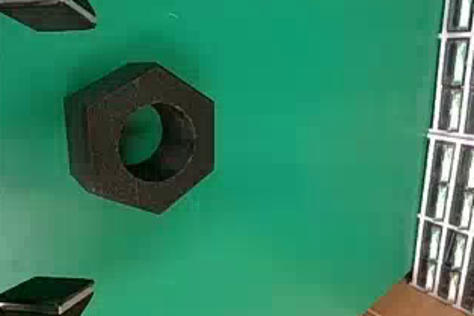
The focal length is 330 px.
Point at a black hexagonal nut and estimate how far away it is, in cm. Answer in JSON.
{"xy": [95, 147], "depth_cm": 18.2}
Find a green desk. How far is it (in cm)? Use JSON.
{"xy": [296, 158], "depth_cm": 37.0}
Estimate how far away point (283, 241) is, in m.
0.38
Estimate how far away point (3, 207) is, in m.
0.20
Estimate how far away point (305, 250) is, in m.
0.41
